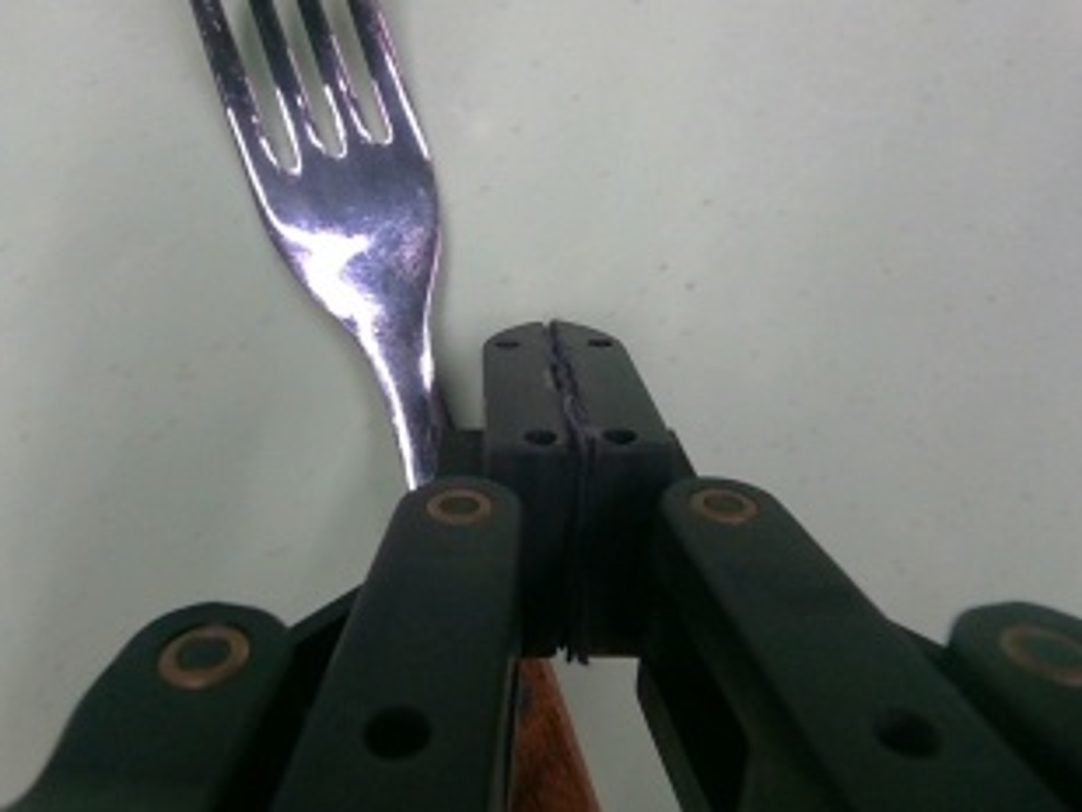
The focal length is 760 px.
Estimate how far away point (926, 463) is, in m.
0.12
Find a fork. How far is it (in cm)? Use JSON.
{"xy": [348, 201], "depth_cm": 10.5}
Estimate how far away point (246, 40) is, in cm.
10.4
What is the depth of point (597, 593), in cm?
8.0
